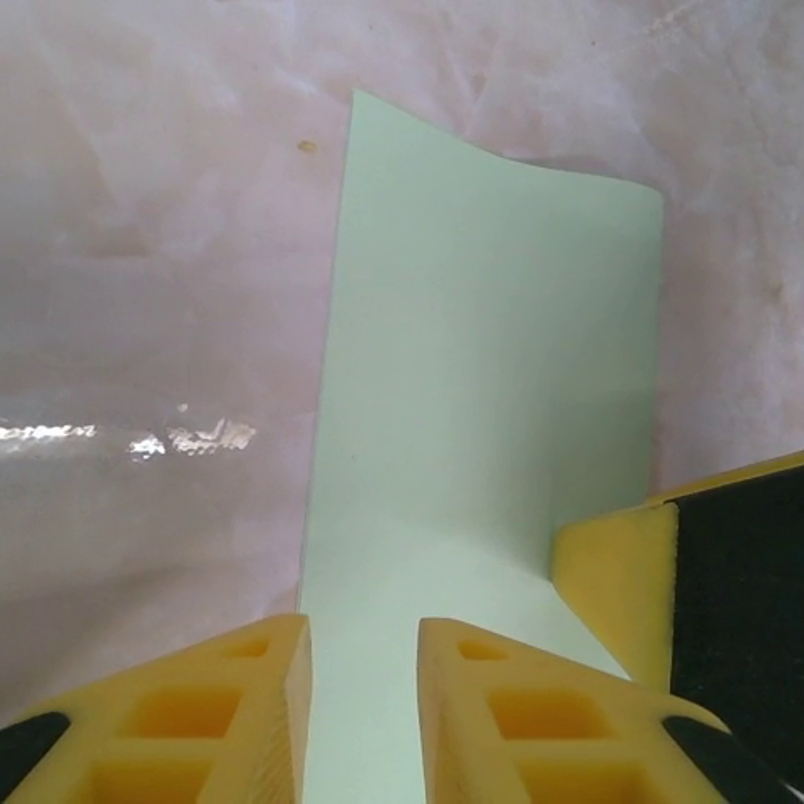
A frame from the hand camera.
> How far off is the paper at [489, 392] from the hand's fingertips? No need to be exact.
Something like 3 in.
